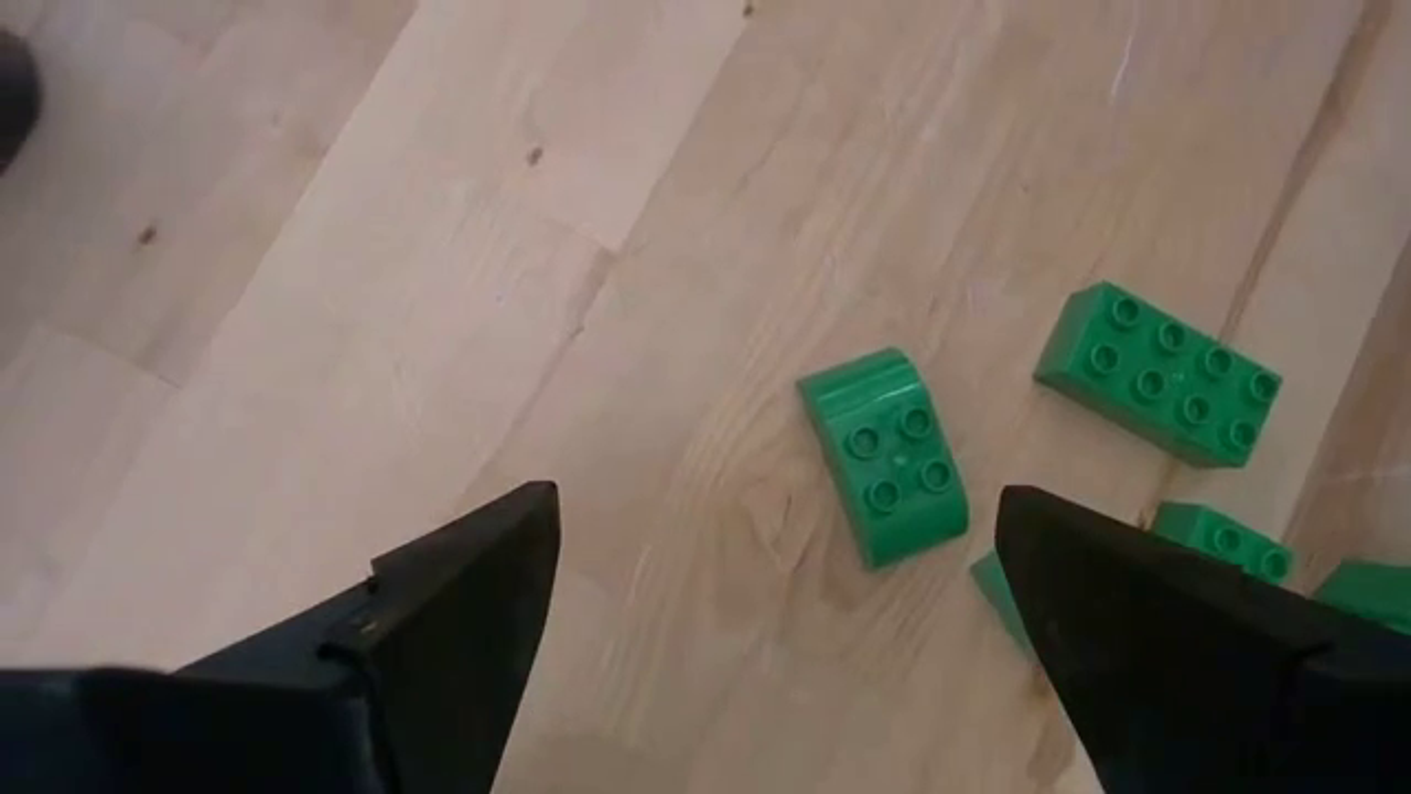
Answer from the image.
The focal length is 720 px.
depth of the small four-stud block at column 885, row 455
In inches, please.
Estimated at 8.1 inches.
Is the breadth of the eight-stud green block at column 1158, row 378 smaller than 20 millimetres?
No.
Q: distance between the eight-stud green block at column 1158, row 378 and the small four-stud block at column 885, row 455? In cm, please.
About 8.8 centimetres, straight-line.
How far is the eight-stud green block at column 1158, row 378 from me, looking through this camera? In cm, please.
The camera is 21.5 centimetres from the eight-stud green block at column 1158, row 378.
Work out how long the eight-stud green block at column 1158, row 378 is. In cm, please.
It comes to about 6.6 centimetres.
